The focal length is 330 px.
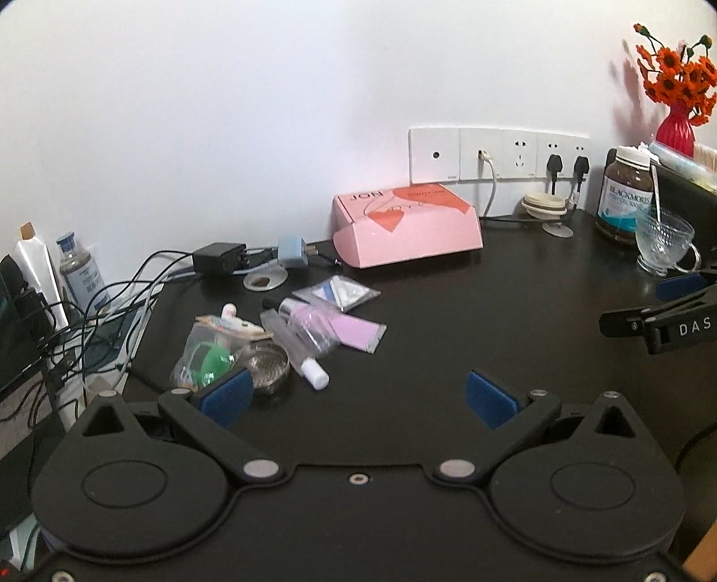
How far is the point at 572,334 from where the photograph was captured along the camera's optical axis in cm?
29.3

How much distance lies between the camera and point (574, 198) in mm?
557

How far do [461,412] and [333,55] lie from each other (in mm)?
459

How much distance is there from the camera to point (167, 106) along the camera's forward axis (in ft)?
1.182

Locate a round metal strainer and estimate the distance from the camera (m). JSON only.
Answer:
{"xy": [268, 363], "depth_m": 0.274}

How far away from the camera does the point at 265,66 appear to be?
0.369 m

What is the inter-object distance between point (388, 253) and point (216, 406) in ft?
1.070

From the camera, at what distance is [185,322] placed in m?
0.351

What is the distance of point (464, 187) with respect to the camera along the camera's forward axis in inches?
20.75

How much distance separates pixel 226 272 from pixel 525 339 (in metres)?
0.362

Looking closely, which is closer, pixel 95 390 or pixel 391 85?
pixel 95 390

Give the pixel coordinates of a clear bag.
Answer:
(204,354)

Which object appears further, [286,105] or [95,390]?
[286,105]

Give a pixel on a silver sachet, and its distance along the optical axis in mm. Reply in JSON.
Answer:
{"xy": [339, 291], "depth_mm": 363}

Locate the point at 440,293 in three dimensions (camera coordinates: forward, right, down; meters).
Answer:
(0.369, 0.091, 0.002)

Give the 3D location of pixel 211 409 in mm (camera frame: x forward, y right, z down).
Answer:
(96, -48, 38)

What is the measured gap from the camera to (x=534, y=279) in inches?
14.99

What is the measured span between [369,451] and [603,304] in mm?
324

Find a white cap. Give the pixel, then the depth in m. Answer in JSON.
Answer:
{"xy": [316, 374], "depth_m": 0.261}

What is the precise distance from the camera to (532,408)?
0.079 meters

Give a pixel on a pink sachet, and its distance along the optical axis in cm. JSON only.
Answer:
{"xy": [354, 331], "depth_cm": 31.6}

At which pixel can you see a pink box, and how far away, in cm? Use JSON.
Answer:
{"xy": [406, 231], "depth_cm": 40.6}

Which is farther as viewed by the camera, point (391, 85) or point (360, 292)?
point (391, 85)
